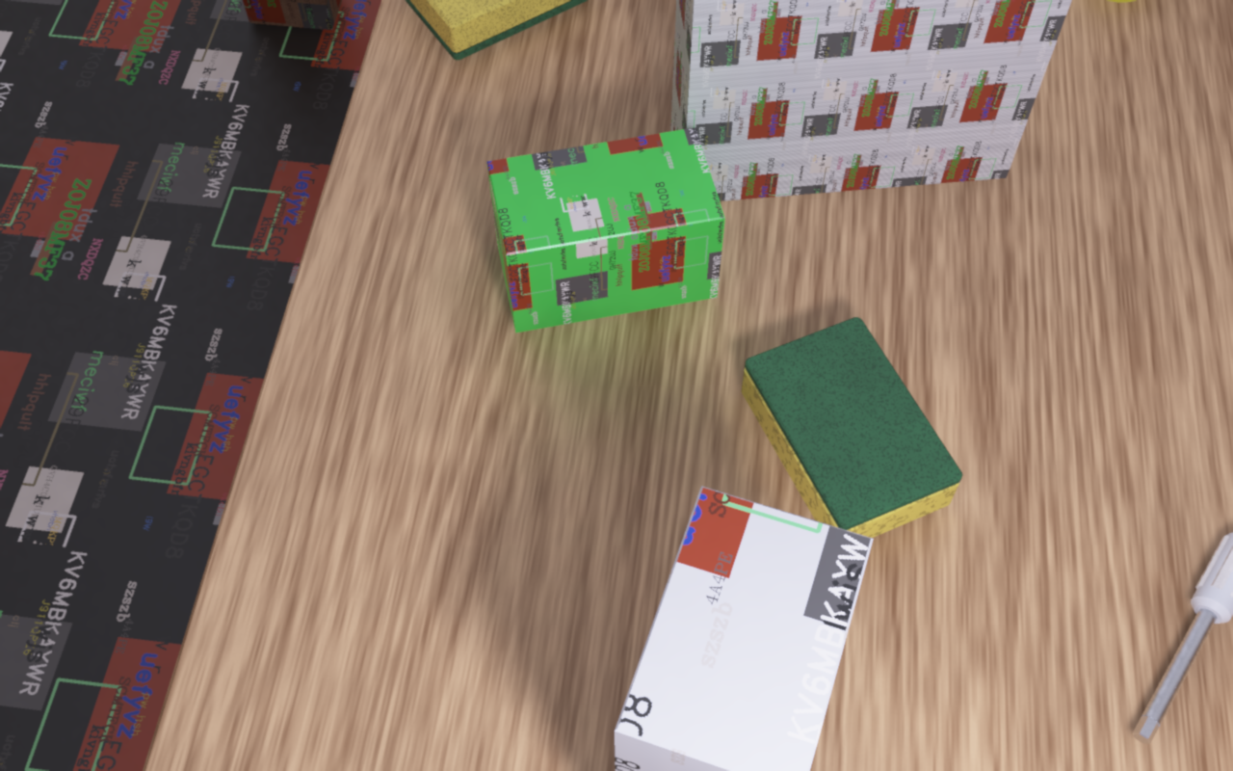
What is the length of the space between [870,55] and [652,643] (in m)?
0.375

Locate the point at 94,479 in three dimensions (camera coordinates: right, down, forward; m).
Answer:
(-0.631, 0.114, 1.629)

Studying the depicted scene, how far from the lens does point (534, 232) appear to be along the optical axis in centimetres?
69.6

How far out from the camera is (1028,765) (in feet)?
2.046

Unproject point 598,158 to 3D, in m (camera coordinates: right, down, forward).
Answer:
(-0.010, -0.122, 0.723)

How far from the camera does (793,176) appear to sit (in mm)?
787

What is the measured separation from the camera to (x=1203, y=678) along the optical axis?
64.5cm

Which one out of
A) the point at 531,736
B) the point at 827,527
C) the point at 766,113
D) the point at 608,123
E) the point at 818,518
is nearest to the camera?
the point at 827,527

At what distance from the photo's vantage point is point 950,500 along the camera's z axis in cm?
68.7

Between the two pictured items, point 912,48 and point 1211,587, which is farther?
point 912,48

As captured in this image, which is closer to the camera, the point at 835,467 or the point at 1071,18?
the point at 835,467

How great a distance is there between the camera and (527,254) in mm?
693

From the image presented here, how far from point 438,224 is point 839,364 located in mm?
253

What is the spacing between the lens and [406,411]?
72.5 centimetres

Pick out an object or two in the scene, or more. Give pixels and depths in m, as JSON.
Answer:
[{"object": "sponge", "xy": [850, 431], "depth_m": 0.681}]

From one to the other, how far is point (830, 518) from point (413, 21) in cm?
44.2

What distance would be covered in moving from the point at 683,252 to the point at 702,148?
0.058m

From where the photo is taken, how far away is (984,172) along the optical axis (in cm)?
80.1
